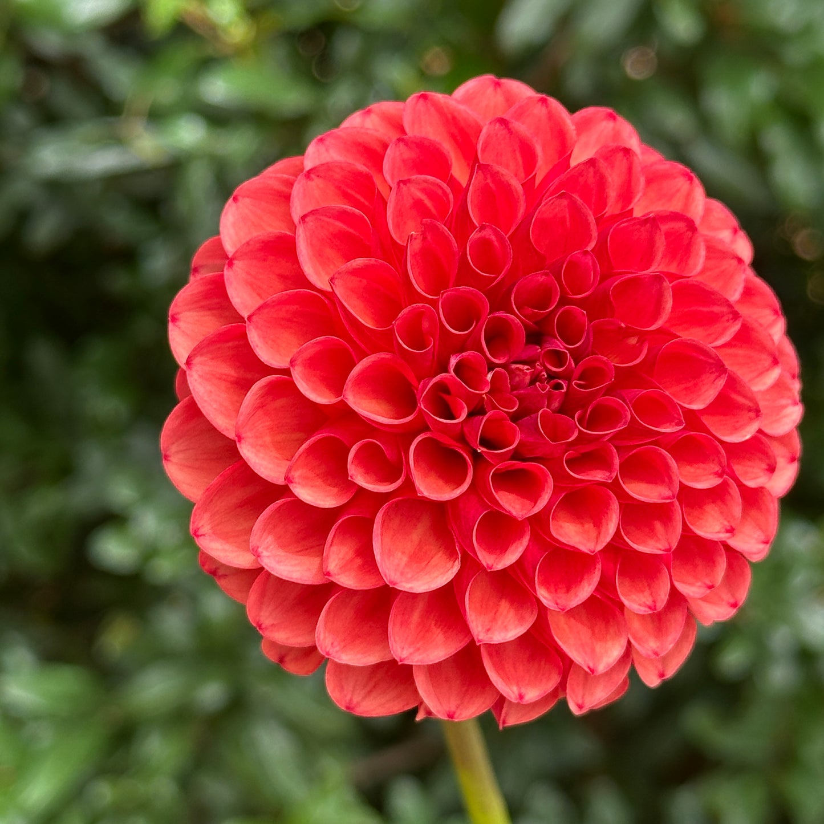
[request] Quick one: is the spiral petal arrangement seen at (483, 407) under 17 cm wide? Yes or no?
[reply] yes
[request] How broad is the curled petal seen at (222, 377), in cm?
[reply] around 1.6 cm
[request] What's the camera's distance to the curled petal seen at (222, 377), in cm?
[reply] around 19.4 cm
